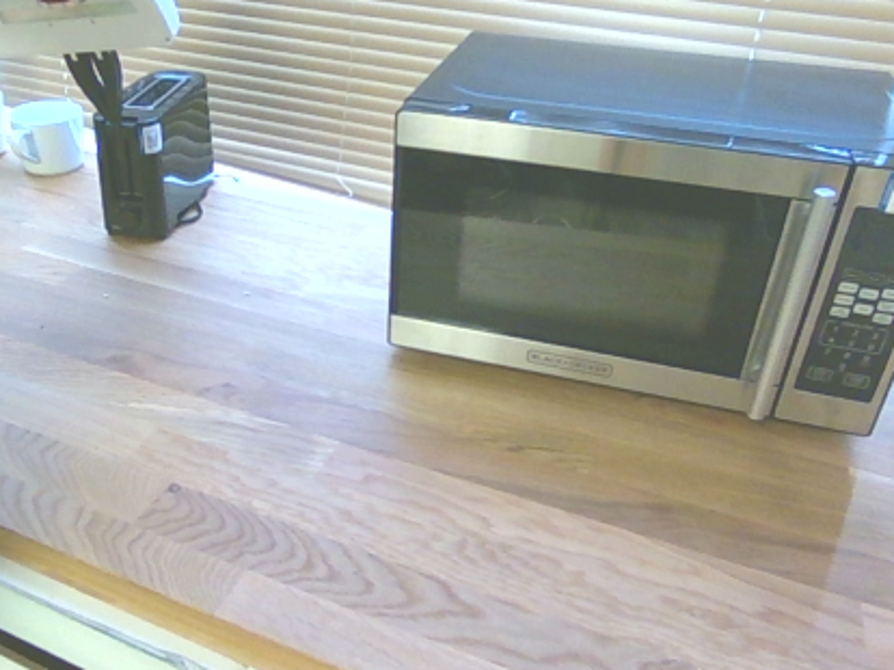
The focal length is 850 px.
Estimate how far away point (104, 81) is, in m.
0.90
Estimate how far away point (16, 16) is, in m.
0.84
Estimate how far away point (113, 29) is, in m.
0.85
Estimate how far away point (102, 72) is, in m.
0.89
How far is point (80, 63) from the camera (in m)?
0.89
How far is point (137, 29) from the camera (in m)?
0.84
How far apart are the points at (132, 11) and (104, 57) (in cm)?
7.1
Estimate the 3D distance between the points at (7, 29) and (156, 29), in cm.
15.2
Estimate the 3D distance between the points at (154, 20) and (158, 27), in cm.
0.8
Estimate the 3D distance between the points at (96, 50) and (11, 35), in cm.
8.3
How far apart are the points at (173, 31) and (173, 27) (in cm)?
0.4
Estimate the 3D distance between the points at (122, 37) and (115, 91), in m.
0.07
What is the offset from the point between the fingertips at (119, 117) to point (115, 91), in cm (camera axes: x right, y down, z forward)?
0.6, -2.0, -3.9
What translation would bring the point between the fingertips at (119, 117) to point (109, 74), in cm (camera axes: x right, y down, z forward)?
0.4, -3.4, -5.5
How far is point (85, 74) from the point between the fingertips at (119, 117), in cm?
6.7
